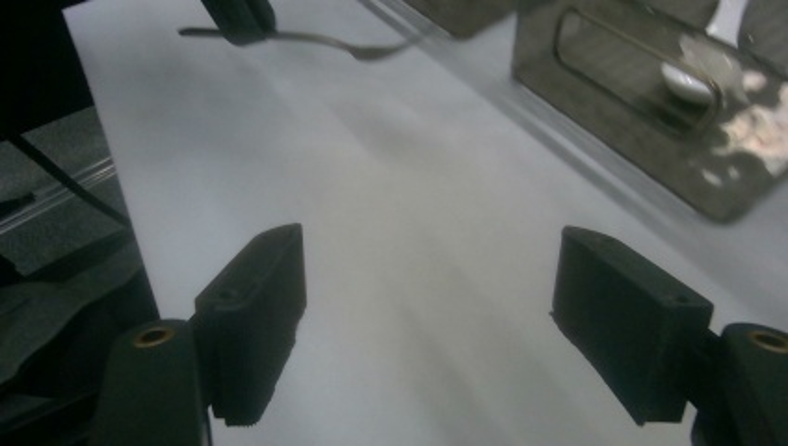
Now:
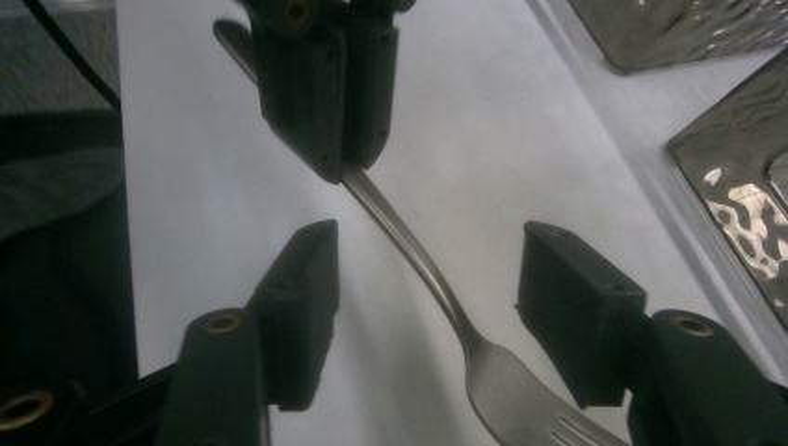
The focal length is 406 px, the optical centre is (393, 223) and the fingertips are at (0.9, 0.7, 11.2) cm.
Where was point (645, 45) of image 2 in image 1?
[468, 12]
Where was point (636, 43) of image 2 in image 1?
[462, 14]
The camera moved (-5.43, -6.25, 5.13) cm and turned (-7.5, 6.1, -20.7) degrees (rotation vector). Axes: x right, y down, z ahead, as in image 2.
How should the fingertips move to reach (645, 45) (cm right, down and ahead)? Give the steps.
Same point in image 1: (468, 12)
Lens distortion: small
Corrected for the turn = (468, 12) rotated by (7.5, -6.1, 20.7) degrees = (511, -18)
Shift in x = 511 − 645 = -134 px
Pixels from centre = 511 − 393 = 118 px
Depth = (focal length × move right − pixels from centre × move ahead) ÷ shift = (406 × (-5.43) − 118 × 5.13) ÷ (-134) = (-2204.58 − 605.34) ÷ (-134) = -2809.92 ÷ (-134) = 21.0 cm
Right of the camera ≈ 13.3 cm
Down from the camera ≈ -9.3 cm
From the fingertips = (right, down, depth) − fingertips = (13.3, -9.3, 21.0) − (0.9, 0.7, 11.2) = (12.4, -10.0, 9.8) cm
If I closed now, would that point be between the fingertips? no
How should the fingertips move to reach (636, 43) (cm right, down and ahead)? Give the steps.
Same point in image 1: (462, 14)
Lens distortion: small
Corrected for the turn = (462, 14) rotated by (7.5, -6.1, 20.7) degrees = (505, -18)
Shift in x = 505 − 636 = -131 px
Pixels from centre = 505 − 393 = 112 px
Depth = (focal length × move right − pixels from centre × move ahead) ÷ shift = (406 × (-5.43) − 112 × 5.13) ÷ (-131) = (-2204.58 − 574.56) ÷ (-131) = -2779.14 ÷ (-131) = 21.2 cm
Right of the camera ≈ 12.9 cm
Down from the camera ≈ -9.5 cm
From the fingertips = (right, down, depth) − fingertips = (12.9, -9.5, 21.2) − (0.9, 0.7, 11.2) = (12.0, -10.2, 10.0) cm
If I closed now, would that point be between the fingertips? no
